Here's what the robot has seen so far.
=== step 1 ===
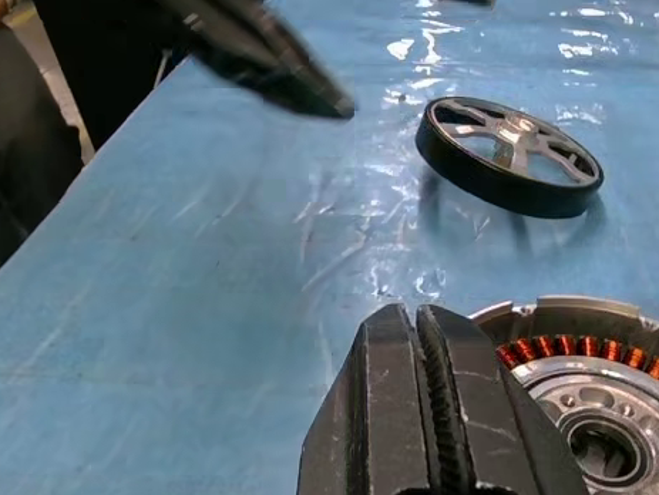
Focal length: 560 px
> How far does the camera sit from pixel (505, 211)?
About 25.2cm
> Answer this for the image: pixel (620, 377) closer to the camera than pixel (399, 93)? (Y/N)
Y
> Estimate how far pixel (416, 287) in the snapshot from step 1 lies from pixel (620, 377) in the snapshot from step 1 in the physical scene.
About 8.4cm
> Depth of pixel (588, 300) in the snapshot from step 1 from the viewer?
About 15.9cm
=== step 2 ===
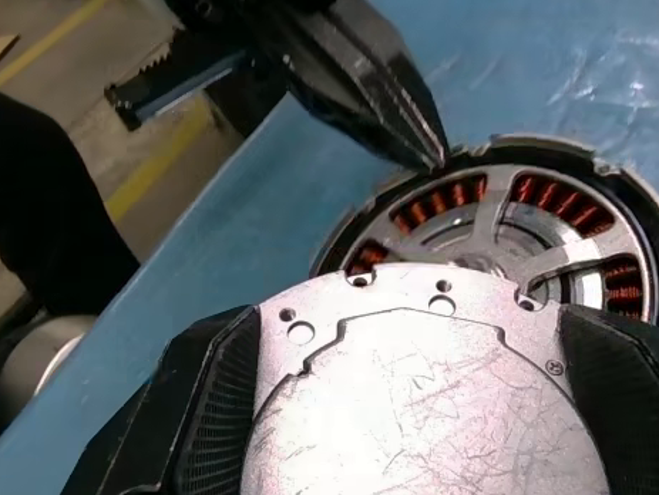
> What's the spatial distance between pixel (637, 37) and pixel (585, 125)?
About 5.9cm
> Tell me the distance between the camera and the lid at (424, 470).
About 8.0cm
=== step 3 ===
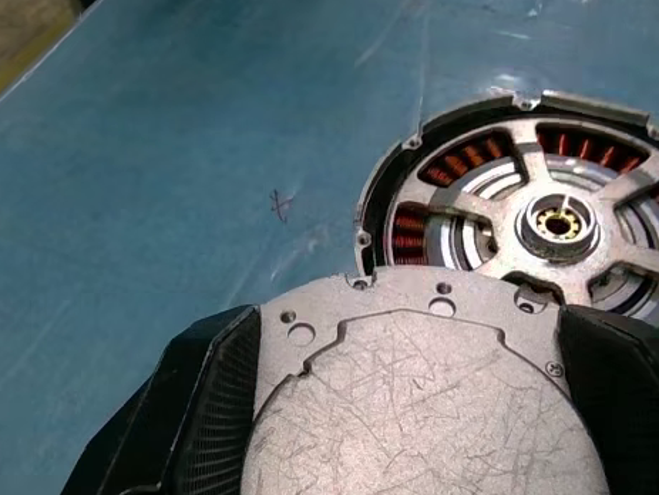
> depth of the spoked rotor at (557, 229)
About 13.6cm
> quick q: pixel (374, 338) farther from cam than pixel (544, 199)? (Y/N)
N
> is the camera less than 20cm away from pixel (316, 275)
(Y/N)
Y
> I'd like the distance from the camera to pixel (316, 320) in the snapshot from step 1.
About 20.1cm
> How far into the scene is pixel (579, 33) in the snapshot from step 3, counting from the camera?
About 21.4cm
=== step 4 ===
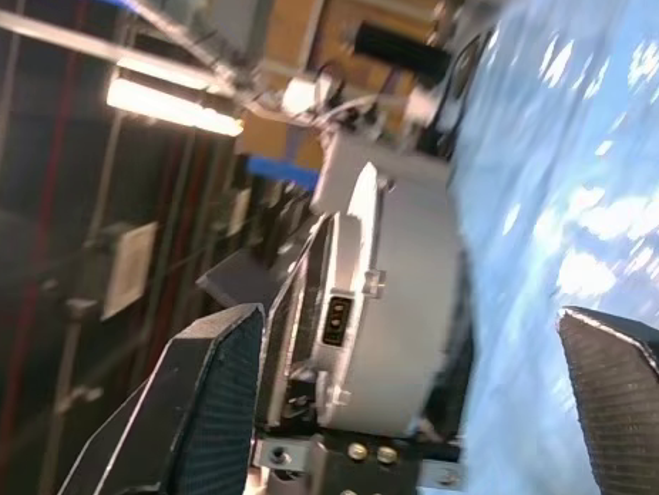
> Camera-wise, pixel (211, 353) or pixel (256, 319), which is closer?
Pixel (211, 353)
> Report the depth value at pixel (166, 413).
About 6.8cm
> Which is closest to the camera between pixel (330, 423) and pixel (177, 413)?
Pixel (177, 413)
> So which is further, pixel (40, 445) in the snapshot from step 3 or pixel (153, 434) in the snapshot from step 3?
Pixel (40, 445) in the snapshot from step 3
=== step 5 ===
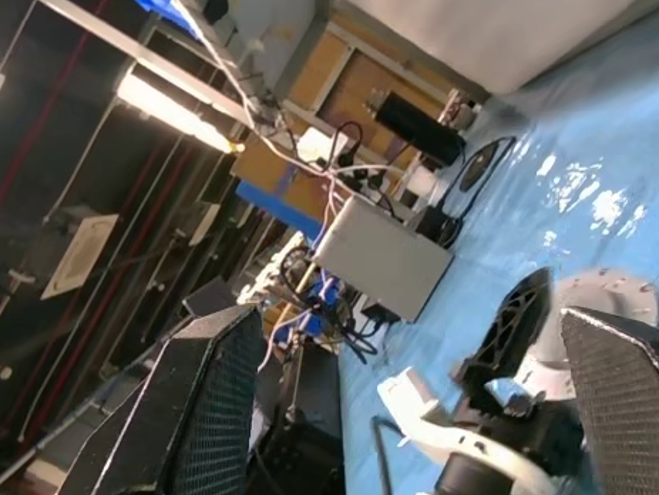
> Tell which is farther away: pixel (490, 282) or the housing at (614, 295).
Pixel (490, 282)
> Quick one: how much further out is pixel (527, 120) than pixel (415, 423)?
About 48.1cm
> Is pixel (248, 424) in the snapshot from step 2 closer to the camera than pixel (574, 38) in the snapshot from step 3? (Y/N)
Y
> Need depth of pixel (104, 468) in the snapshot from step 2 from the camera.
About 6.2cm
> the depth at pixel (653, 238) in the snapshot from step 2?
About 14.6cm
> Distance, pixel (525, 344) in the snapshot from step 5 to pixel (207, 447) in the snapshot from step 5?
About 23.6cm
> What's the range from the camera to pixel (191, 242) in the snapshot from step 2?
About 21.1cm
